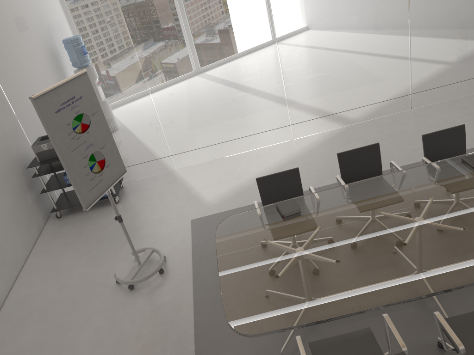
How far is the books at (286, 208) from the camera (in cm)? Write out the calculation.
Endpoints: (278, 212), (298, 206)
Real size: about 18.0 cm
Size in pixels = sqrt((298 - 278)^2 + (212 - 206)^2) = 21 px
Focal length: about 410 px
Distance = focal length * real size / size in pixels = 410 * 18.0 / 21 = 351.4 cm
